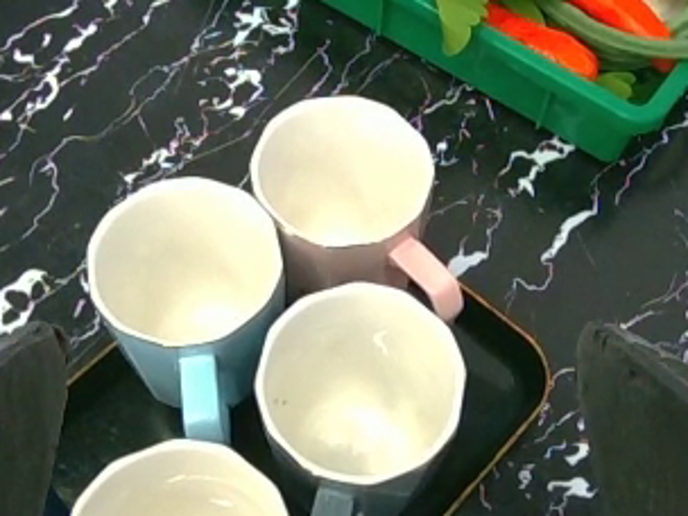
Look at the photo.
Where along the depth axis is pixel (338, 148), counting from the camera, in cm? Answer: It's 42.2 centimeters away.
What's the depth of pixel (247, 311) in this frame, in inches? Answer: Depth: 14.3 inches.
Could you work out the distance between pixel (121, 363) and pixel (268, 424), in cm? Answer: Estimated: 15.3 centimeters.
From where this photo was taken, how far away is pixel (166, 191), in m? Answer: Roughly 0.392 meters from the viewpoint.
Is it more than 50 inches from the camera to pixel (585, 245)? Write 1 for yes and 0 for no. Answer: 0
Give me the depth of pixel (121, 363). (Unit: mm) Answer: 461 millimeters or so.
